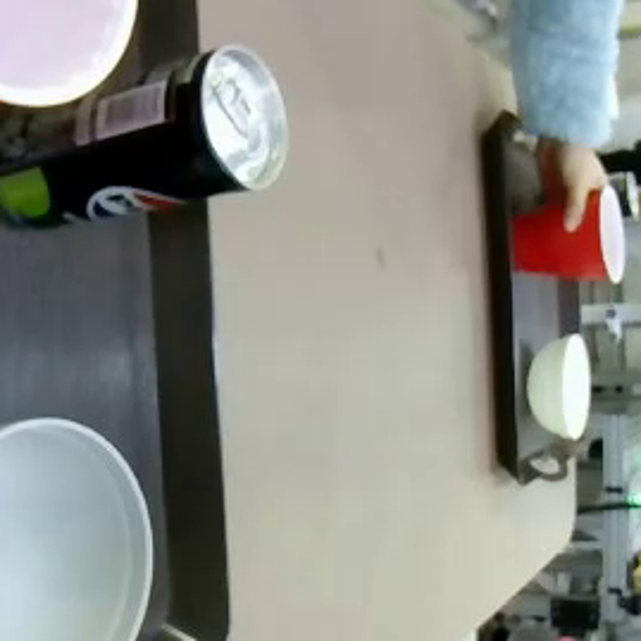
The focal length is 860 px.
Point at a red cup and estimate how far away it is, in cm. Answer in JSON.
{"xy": [587, 256], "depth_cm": 88.7}
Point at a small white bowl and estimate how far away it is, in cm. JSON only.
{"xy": [22, 544], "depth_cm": 34.5}
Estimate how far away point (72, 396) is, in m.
0.385
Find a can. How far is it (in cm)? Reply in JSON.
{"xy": [196, 132], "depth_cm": 29.2}
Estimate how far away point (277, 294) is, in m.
0.532
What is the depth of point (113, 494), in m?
0.341
